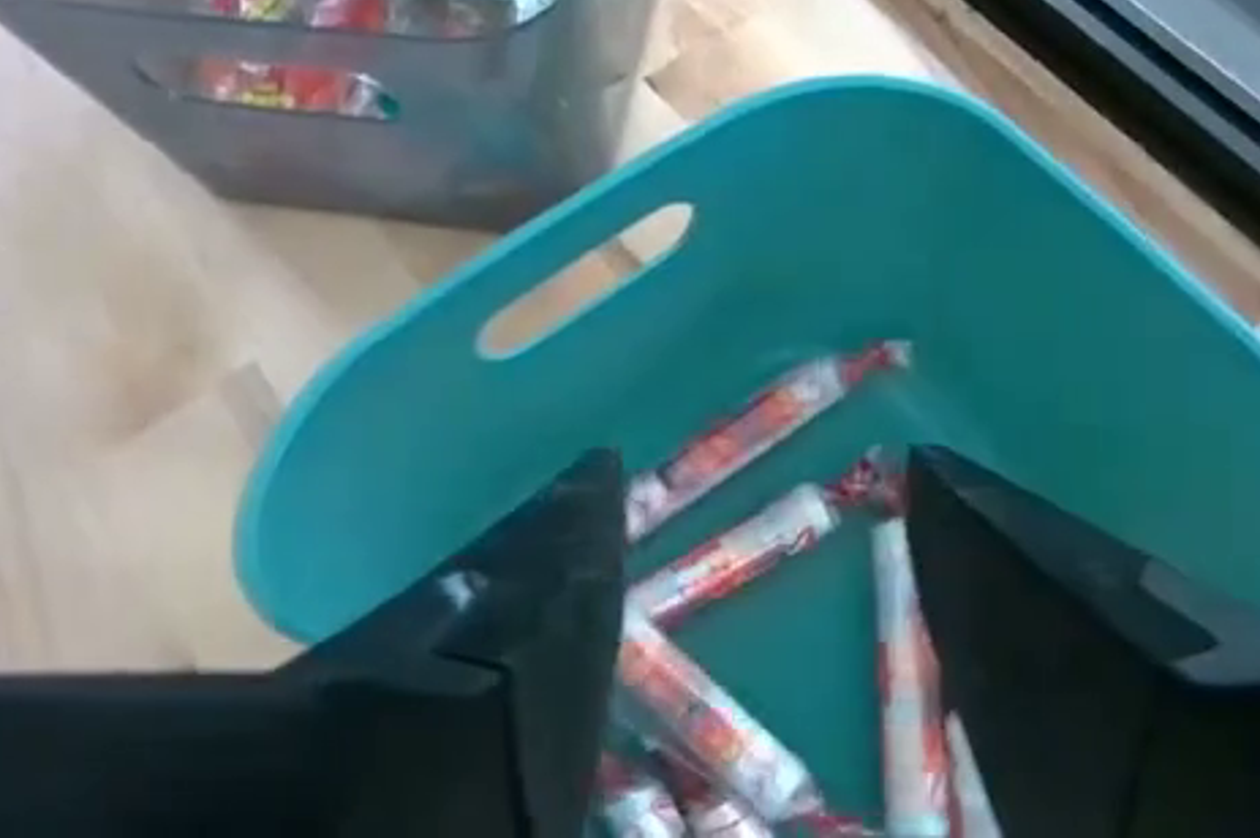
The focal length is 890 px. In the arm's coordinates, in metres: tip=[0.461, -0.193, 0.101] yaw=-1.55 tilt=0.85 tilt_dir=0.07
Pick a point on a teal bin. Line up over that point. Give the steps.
Teal bin: pixel (1068, 349)
Going straight down, the gripper lands at: (777, 628)
Error right in the picture ~ 0.056 m
Error up in the picture ~ 0.044 m
Picture right, in the arm's axes = (cos(yaw), sin(yaw)) = (cos(-1.55), sin(-1.55)) = (0.021, -1.000)
Picture up, in the arm's axes = (-sin(yaw), cos(yaw)) = (1.000, 0.021)
Move = error right * picture right + error up * picture up = 0.056 * (0.021, -1.000) + 0.044 * (1.000, 0.021) = (0.045, -0.055) m
Goal = tip + move = (0.461, -0.193) + (0.045, -0.055) = (0.506, -0.248) m
Length of the move = sqrt(0.045**2 + (-0.055)**2) = 0.071 m
Lined up to begin with (within 0.02 m)? 0.071 >= 0.02, so no
